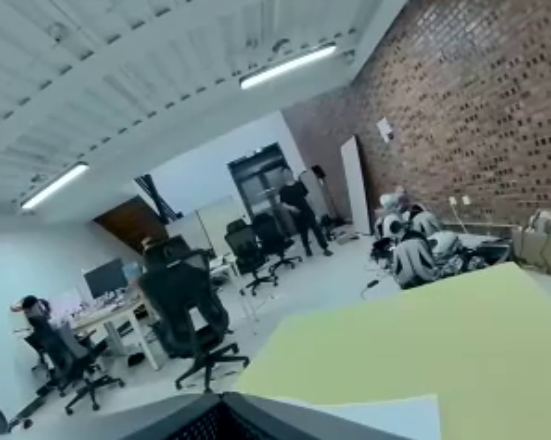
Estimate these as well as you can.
camera to the book at (383, 416) distance pls
In metres, please. A rough figure will do. Digits only.
0.3
what depth is the point at (427, 97) at
In metres, please. A rough figure will do. Digits only.
2.9
How far does the point at (203, 190) lie from the point of view of this shot, in metres? A rough figure will do. Digits only.
5.0
